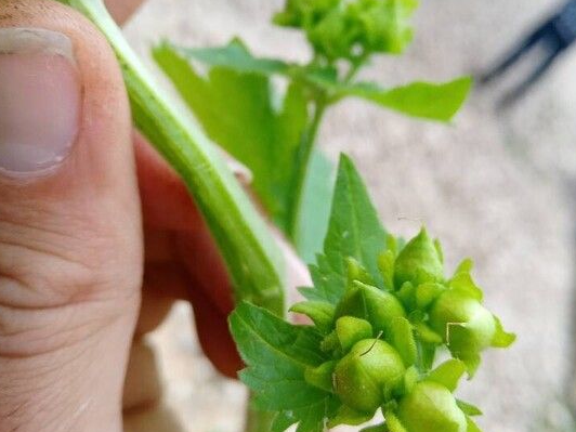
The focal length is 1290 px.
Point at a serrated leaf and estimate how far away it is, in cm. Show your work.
Pixel: (245, 119)
Edges: (171, 46), (290, 208)
Span in the image = √((290 − 171)² + (208 − 46)²) = 201 px
True span ≈ 3.4 cm
Depth = focal length × true span ÷ span in the image = 1290 × 3.4 ÷ 201 = 21.8 cm
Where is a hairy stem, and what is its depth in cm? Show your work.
Pixel: (304, 170)
Edges: (291, 241), (321, 96)
Span in the image = √((321 − 291)² + (241 − 96)²) = 148 px
True span ≈ 2.4 cm
Depth = focal length × true span ÷ span in the image = 1290 × 2.4 ÷ 148 = 20.9 cm
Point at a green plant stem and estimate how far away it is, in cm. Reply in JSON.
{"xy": [201, 175], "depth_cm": 17.5}
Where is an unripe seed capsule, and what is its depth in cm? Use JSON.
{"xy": [367, 375], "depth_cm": 14.8}
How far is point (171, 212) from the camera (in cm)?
22.6
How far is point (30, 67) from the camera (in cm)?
16.2
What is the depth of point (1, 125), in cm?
16.3
